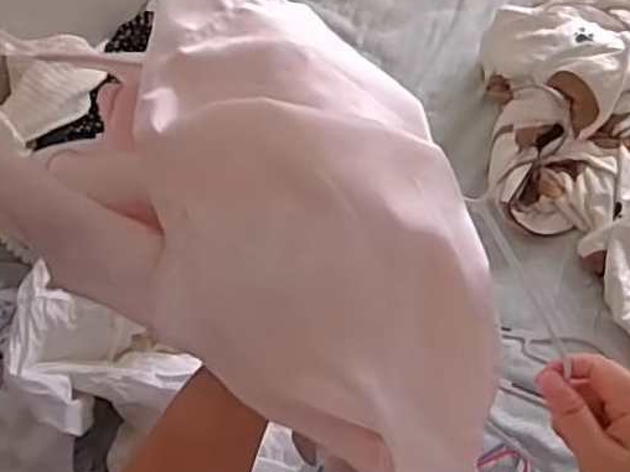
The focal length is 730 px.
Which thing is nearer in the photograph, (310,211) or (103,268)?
(310,211)

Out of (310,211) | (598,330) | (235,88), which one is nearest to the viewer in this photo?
(310,211)

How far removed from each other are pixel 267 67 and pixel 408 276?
129mm

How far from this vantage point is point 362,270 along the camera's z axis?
32.4 centimetres

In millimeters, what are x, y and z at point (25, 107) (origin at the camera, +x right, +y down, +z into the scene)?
(-445, -199, 1171)

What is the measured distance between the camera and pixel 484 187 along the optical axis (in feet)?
3.72

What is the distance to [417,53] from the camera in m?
1.32

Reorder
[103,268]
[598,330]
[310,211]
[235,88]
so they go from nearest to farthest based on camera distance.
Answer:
[310,211] < [235,88] < [103,268] < [598,330]

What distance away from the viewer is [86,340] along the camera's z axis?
3.103ft

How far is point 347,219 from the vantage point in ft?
1.07

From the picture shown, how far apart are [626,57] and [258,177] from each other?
923 mm

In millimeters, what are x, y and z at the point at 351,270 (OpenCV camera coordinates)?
(17, 15, 323)

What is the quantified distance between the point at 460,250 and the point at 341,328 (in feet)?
0.24

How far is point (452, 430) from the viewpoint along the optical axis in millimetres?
355

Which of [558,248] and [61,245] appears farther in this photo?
[558,248]

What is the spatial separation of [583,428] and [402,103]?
0.735 feet

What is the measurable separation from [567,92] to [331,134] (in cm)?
87.5

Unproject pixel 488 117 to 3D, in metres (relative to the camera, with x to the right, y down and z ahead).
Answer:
(0.294, -0.202, 1.225)

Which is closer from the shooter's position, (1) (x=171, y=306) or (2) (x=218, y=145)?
(2) (x=218, y=145)

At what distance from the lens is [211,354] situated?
389 millimetres

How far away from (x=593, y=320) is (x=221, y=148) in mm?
823

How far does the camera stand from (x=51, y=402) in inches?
34.61

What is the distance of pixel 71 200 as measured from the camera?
427 millimetres
